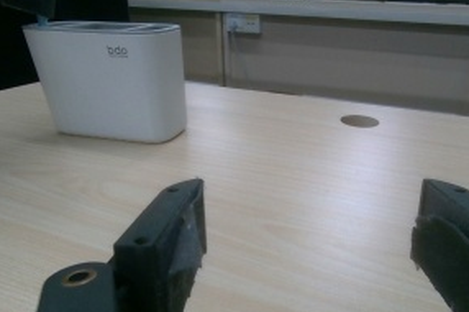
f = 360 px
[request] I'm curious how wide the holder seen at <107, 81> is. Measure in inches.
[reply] It measures about 5.8 in.
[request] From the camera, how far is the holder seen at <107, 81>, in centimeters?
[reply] 35.2 cm from the camera.
